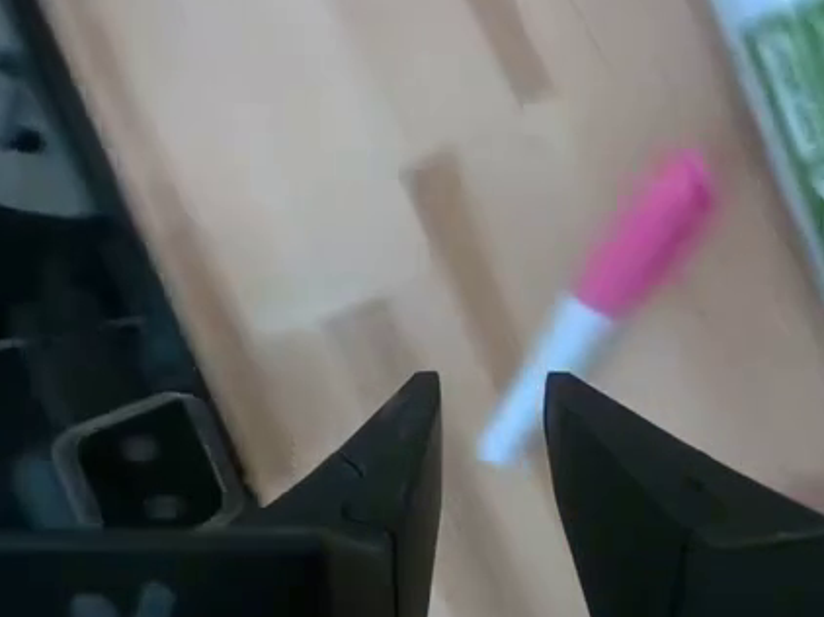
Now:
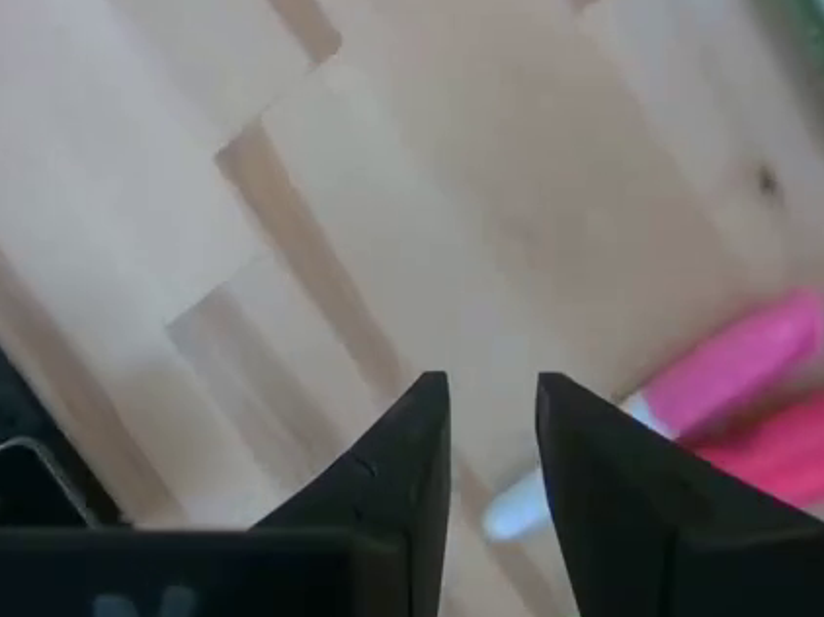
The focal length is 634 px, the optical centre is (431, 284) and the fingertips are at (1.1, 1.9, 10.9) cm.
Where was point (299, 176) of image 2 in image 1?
[483, 210]
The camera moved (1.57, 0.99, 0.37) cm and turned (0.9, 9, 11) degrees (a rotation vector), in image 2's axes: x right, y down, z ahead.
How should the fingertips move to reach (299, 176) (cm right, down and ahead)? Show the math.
In image 1: (483, 210)
Lens distortion: small
Corrected for the turn = (483, 210) rotated by (-0.9, -9, -11) degrees = (370, 221)
Shift in x = 370 - 299 = 71 px
Pixels from centre = 370 - 431 = -61 px
Depth = (focal length * move right - pixels from centre * move ahead) / shift = (634 * 1.57 - (-61) * 0.37) / 71 = (995.38 - (-22.57)) / 71 = 1017.95 / 71 = 14.3 cm
Right of the camera = (x - centre x) * depth / focal length = (299 - 431) * 14.3 / 634 = -3.0 cm
Down from the camera = (y - centre y) * depth / focal length = (176 - 284) * 14.3 / 634 = -2.4 cm
Offset = (right, down, depth) - fingertips = (-3.0, -2.4, 14.3) - (1.1, 1.9, 10.9) = (-4.1, -4.3, 3.4) cm
Between the fingers? no
